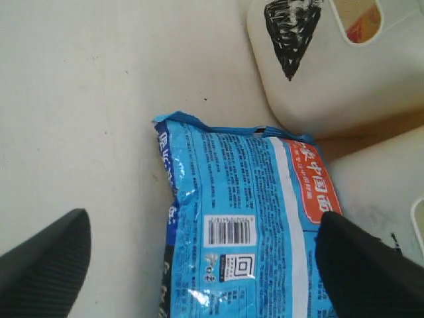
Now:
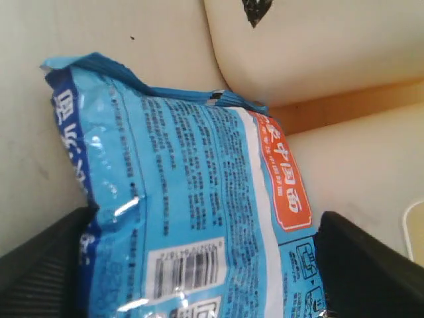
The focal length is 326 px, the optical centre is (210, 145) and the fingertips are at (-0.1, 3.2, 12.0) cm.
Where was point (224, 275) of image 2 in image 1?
[255, 239]
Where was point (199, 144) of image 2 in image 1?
[236, 159]
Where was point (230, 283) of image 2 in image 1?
[261, 247]
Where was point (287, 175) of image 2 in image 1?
[317, 185]
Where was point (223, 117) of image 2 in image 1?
[256, 143]
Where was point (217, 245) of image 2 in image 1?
[249, 219]
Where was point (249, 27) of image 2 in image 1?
[287, 81]
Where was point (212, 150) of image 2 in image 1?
[246, 162]
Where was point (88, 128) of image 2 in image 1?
[173, 150]
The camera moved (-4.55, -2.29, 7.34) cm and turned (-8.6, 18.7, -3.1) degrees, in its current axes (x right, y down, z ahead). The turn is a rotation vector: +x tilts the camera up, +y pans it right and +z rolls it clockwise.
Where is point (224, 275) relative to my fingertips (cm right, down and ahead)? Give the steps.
In image 1: (255, 239)
Lens distortion: small
Corrected for the turn = (255, 239) rotated by (8.6, -18.7, 3.1) degrees = (144, 188)
Parallax in y = 188 - 275 = -87 px
Pixels from centre = 188 - 145 = 43 px
Depth = (focal length * move down - pixels from centre * move ahead) / parallax = (326 * (-2.29) - 43 * 7.34) / (-87) = (-746.54 - 315.62) / (-87) = -1062.16 / (-87) = 12.2 cm
Right of the camera = (x - centre x) * depth / focal length = (224 - 210) * 12.2 / 326 = 0.5 cm
Down from the camera = (y - centre y) * depth / focal length = (275 - 145) * 12.2 / 326 = 4.9 cm
Offset = (right, down, depth) - fingertips = (0.5, 4.9, 12.2) - (-0.1, 3.2, 12.0) = (0.6, 1.7, 0.2) cm
Between the fingers? maybe
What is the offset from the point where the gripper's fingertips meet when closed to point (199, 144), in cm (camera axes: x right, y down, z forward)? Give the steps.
In image 1: (236, 159)
Lens distortion: small
Corrected for the turn = (236, 159) rotated by (8.6, -18.7, 3.1) degrees = (128, 108)
Parallax in x = 128 - 199 = -71 px
Pixels from centre = 128 - 210 = -82 px
Depth = (focal length * move right - pixels from centre * move ahead) / parallax = (326 * (-4.55) - (-82) * 7.34) / (-71) = (-1483.3 - (-601.88)) / (-71) = -881.42 / (-71) = 12.4 cm
Right of the camera = (x - centre x) * depth / focal length = (199 - 210) * 12.4 / 326 = -0.4 cm
Down from the camera = (y - centre y) * depth / focal length = (144 - 145) * 12.4 / 326 = 0.0 cm
Offset = (right, down, depth) - fingertips = (-0.4, 0.0, 12.4) - (-0.1, 3.2, 12.0) = (-0.3, -3.2, 0.4) cm
Between the fingers? no
